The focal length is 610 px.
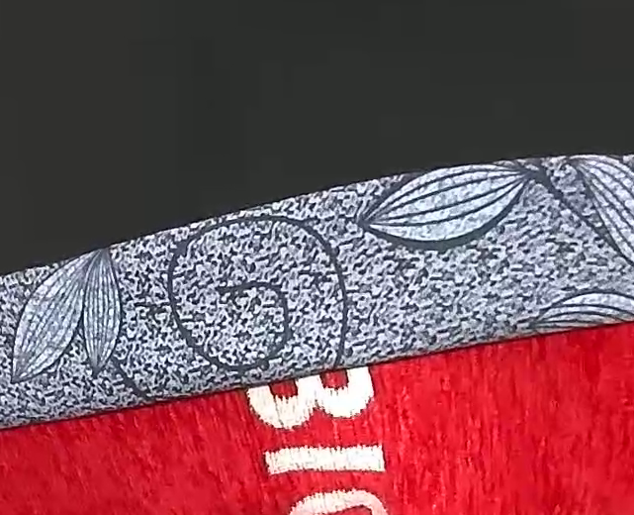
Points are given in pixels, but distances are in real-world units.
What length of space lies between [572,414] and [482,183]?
0.075 metres

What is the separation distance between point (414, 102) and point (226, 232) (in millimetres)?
66

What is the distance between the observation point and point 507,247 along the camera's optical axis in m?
0.165

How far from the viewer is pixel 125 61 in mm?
178

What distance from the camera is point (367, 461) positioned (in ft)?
0.585

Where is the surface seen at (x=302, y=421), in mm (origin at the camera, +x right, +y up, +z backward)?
(-4, -49, -180)

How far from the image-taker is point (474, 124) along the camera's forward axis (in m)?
0.170

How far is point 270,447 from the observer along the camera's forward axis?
0.596 feet

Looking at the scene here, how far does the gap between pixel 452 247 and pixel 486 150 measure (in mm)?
30

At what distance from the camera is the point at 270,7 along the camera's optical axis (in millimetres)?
178

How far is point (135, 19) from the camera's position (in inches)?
7.11

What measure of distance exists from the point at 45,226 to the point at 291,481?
0.111 meters

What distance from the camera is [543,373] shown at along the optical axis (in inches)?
6.82

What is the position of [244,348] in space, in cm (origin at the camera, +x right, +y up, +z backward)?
(-2.0, -2.5, -16.9)

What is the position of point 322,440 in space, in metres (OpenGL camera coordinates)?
(0.002, -0.055, -0.180)

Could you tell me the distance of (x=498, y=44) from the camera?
0.567 feet

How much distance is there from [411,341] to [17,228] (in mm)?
122

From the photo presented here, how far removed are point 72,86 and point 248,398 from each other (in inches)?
4.46
